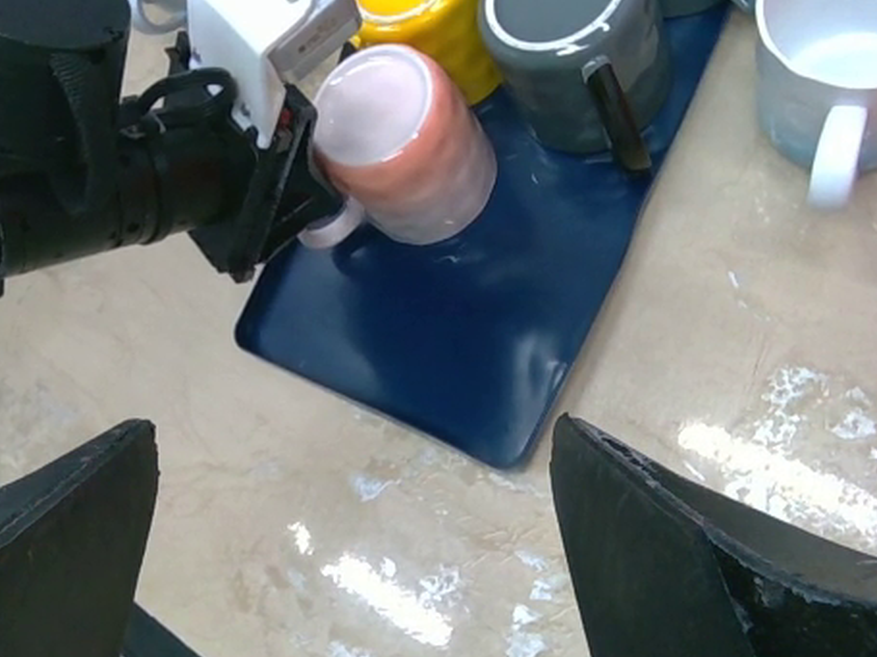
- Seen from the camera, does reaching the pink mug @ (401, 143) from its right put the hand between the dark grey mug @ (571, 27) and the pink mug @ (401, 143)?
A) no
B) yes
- B)
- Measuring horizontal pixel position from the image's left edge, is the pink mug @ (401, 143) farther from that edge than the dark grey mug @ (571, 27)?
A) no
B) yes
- A)
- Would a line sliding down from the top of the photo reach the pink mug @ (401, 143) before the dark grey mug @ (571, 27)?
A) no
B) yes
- A)
